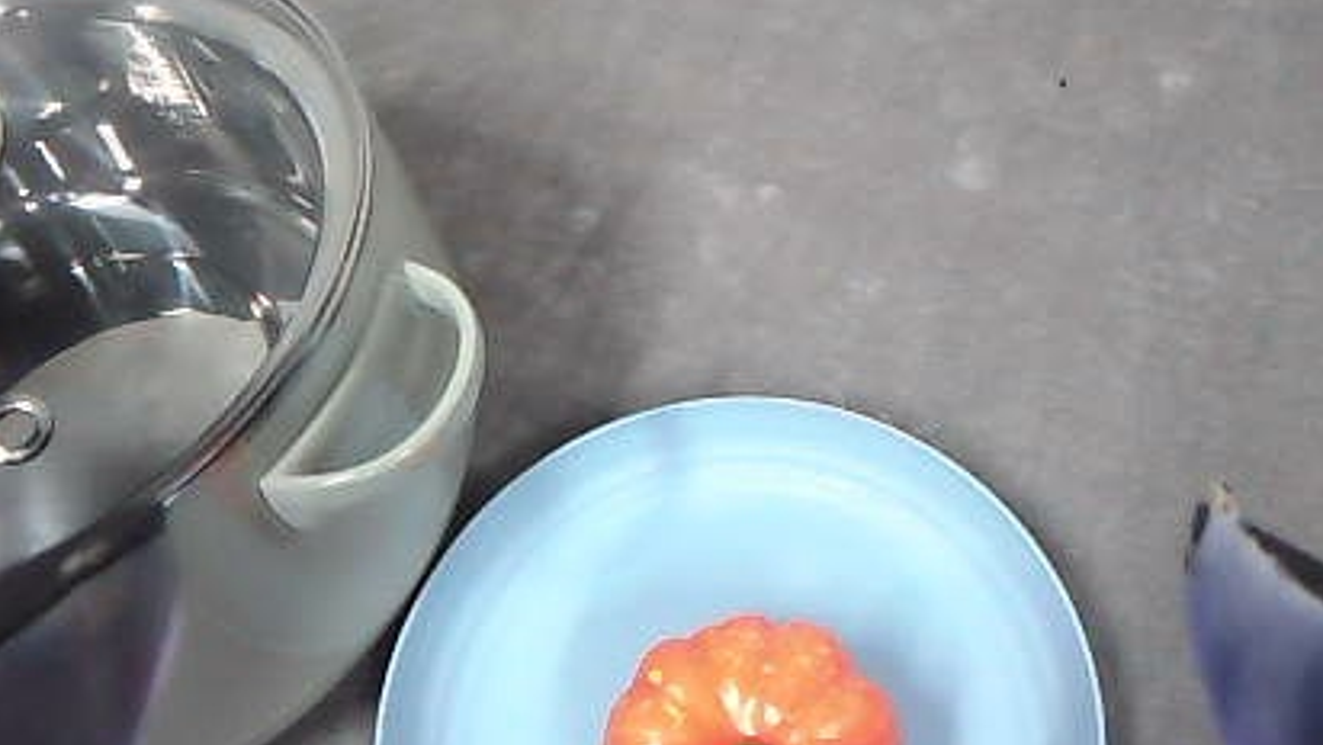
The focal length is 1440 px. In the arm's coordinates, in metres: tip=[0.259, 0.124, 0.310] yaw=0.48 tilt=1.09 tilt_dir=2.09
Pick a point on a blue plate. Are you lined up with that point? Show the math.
Blue plate: at (919, 557)
Going straight down, the gripper lands: below the image
Error right in the image ≈ 0.049 m
Error up in the image ≈ 0.151 m
Image right, in the arm's axes = (cos(yaw), sin(yaw)) = (cos(0.48), sin(0.48)) = (0.887, 0.462)
Image up, in the arm's axes = (-sin(yaw), cos(yaw)) = (-0.462, 0.887)
Move = error right × image right + error up × image up = 0.049 × (0.887, 0.462) + 0.151 × (-0.462, 0.887) = (-0.026, 0.157) m
Target = tip + move = (0.259, 0.124) + (-0.026, 0.157) = (0.233, 0.281) m
Distance to move = √((-0.026)² + 0.157²) = 0.159 m
Lined up (within 0.02 m)? 0.159 ≥ 0.02, so no
